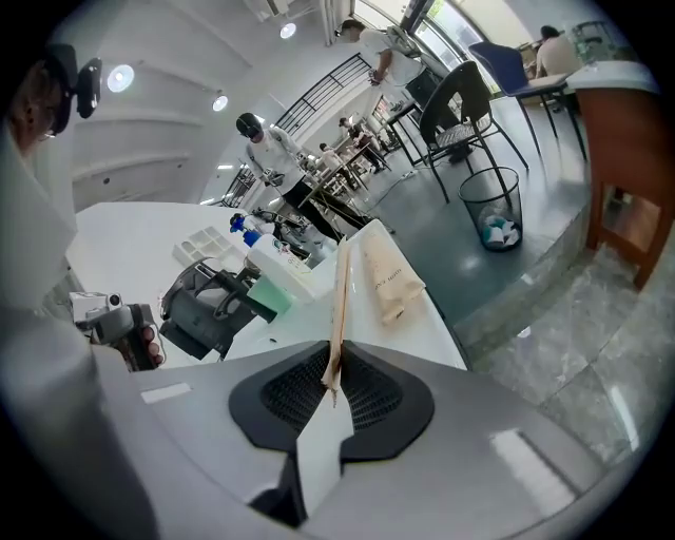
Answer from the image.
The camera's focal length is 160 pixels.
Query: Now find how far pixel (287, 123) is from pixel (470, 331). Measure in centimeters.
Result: ~604.5 cm
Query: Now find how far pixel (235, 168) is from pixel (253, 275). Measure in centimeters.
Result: ~564.9 cm
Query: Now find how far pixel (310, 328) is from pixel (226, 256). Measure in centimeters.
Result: ~317.5 cm
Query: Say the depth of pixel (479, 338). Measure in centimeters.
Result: ~42.9 cm
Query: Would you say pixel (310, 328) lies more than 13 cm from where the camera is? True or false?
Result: true
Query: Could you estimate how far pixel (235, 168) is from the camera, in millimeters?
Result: ~4328 mm
